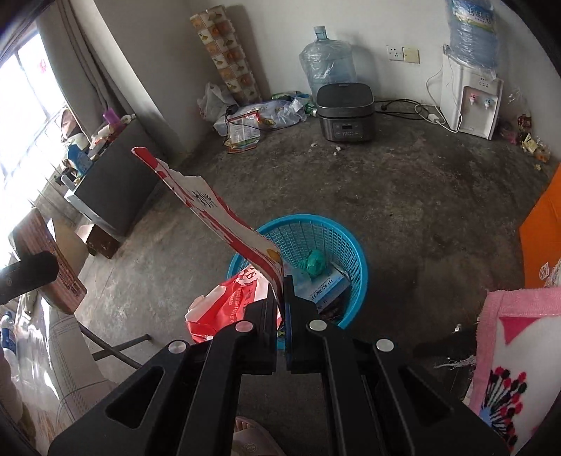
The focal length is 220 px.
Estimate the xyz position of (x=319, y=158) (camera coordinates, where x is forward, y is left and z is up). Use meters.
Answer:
(0.821, -0.161, 0.298)

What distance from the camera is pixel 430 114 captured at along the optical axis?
31.06 inches

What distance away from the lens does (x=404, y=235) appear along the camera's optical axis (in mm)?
544

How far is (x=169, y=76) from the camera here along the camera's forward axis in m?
0.89

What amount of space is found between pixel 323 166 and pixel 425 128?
0.57 metres

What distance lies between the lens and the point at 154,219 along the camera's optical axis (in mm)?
951

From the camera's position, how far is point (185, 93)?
103.0 cm

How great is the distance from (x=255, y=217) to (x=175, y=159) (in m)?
0.88

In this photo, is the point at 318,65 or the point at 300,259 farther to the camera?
the point at 318,65

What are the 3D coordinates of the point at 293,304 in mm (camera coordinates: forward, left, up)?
(95, -7, -33)

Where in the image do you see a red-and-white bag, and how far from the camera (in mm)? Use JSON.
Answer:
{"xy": [210, 210], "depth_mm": 97}

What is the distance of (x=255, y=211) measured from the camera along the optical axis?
2.496 ft

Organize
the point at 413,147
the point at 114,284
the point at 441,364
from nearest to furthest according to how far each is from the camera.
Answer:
the point at 441,364
the point at 413,147
the point at 114,284

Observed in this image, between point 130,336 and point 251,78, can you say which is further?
point 251,78

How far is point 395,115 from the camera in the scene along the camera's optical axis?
0.86 meters

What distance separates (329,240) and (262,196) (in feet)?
1.41

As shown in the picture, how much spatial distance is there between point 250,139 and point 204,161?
27.7 centimetres

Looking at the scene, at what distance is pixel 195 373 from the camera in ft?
0.21
